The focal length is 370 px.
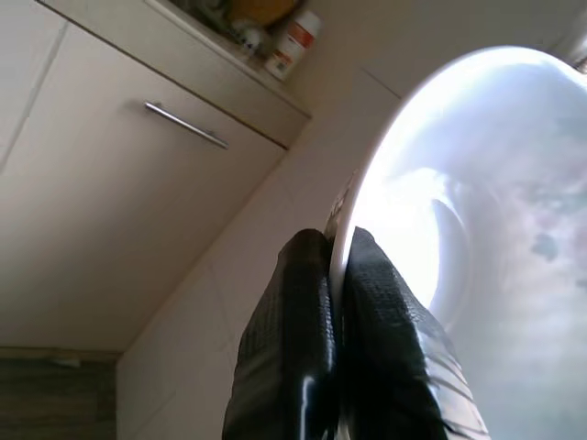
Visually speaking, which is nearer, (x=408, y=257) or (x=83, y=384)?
(x=408, y=257)

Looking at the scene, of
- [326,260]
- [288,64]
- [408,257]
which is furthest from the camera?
[288,64]

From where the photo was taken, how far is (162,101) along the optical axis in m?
0.589

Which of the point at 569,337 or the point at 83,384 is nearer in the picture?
the point at 569,337

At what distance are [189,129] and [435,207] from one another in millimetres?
560

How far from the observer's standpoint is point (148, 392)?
0.798 meters

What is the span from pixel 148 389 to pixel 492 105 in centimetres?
88.9

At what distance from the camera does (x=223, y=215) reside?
823mm

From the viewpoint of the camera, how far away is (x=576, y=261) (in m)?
0.137

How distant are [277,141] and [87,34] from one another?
35.2 cm

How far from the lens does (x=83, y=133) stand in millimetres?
584

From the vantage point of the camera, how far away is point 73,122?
570 mm

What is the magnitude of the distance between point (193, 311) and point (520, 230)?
0.743m

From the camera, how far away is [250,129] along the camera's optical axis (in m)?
0.681

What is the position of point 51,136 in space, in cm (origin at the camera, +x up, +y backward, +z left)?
(12.6, -57.4, 37.4)

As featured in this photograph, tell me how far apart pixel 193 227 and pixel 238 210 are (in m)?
0.108

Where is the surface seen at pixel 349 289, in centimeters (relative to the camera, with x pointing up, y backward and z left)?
(-1.3, -6.6, -1.0)

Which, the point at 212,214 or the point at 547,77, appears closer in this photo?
the point at 547,77

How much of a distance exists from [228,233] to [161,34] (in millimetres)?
412

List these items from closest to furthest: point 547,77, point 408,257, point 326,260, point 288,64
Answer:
point 326,260 → point 547,77 → point 408,257 → point 288,64

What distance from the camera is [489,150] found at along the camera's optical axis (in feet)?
0.424

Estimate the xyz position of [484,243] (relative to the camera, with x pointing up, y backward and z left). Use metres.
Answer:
(-0.010, -0.143, -0.075)

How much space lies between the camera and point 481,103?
0.103m
